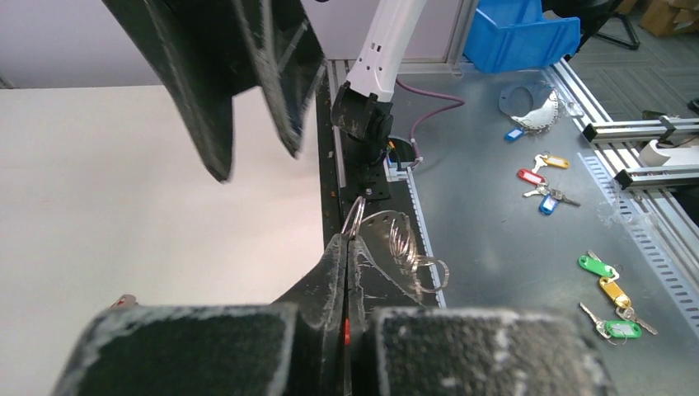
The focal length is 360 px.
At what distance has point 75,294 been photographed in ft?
1.587

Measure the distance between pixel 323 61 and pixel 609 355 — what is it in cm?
52.1

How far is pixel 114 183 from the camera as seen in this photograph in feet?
1.964

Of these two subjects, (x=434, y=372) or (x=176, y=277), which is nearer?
(x=434, y=372)

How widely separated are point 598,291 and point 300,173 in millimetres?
499

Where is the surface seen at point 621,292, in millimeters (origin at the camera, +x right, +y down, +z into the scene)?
(389, 134, 506)

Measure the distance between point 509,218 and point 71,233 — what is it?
695mm

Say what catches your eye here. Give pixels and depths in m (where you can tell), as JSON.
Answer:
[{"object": "blue bin", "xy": [518, 37], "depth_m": 0.751}, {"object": "grey side bench", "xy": [494, 214], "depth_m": 0.586}, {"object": "keyring", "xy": [354, 218]}]

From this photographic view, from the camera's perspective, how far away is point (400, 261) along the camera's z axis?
0.510 meters

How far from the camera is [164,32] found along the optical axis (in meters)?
0.152

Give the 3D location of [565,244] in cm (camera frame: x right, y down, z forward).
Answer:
(33.8, 7.2, 55.6)

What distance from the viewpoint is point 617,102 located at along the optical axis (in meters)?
2.163

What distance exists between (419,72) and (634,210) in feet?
1.649

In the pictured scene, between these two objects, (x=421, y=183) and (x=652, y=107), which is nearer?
(x=421, y=183)

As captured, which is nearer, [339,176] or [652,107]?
[339,176]

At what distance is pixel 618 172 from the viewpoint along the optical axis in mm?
655

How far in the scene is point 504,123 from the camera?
0.725 m

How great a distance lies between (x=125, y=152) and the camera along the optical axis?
64.2 cm
